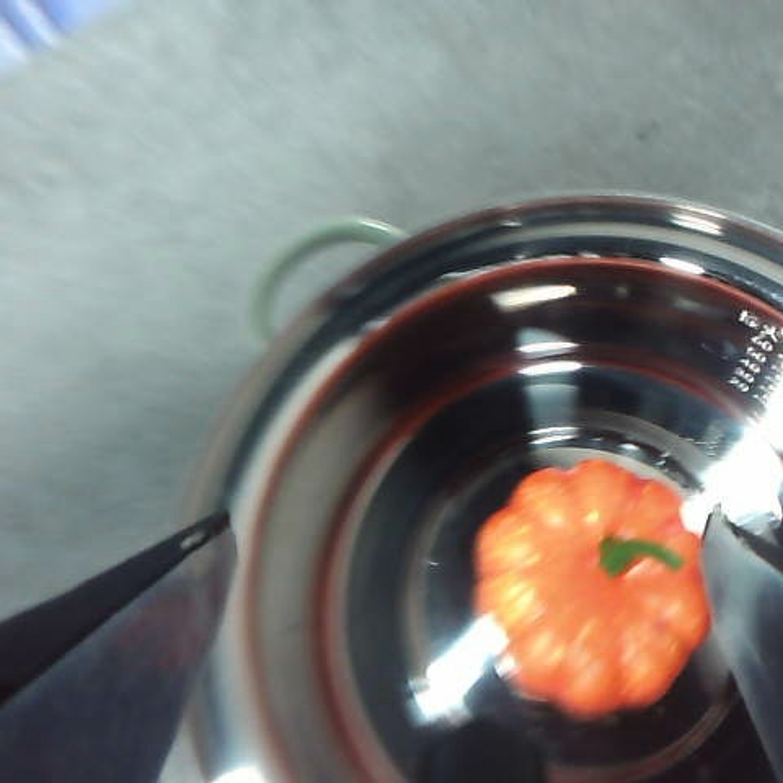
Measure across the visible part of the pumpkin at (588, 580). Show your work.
True size ~ 7.5 cm
Edge pixels: (565, 471), (616, 710)
Apparent size = sqrt((616 - 565)**2 + (710 - 471)**2) = 244 px
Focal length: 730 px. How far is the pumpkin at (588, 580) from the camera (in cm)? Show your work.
Distance = focal length * true size / apparent size = 730 * 7.5 / 244 = 22.4 cm
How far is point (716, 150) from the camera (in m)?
0.41
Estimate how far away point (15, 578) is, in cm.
35.7
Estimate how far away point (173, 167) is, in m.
0.45
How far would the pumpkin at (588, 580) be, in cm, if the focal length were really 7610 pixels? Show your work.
Distance = focal length * true size / apparent size = 7610 * 7.5 / 244 = 233.9 cm
